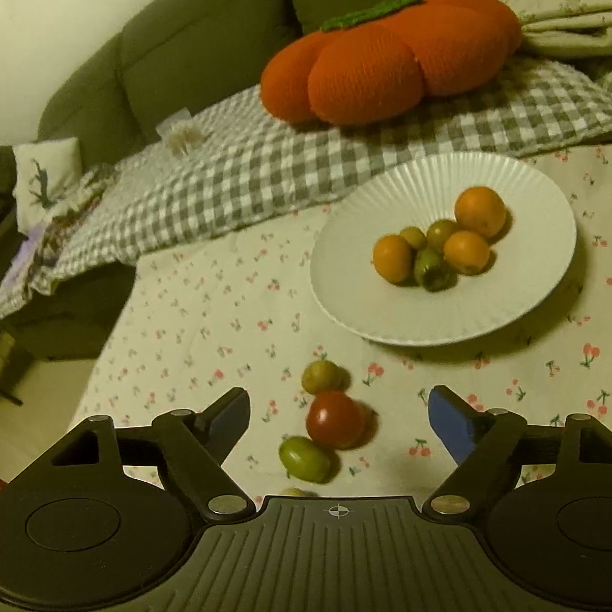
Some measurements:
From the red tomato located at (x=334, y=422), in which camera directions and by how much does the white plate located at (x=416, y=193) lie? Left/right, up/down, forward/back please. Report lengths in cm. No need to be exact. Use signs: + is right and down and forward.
[8, -18, 11]
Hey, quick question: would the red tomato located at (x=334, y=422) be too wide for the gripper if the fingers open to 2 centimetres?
Yes
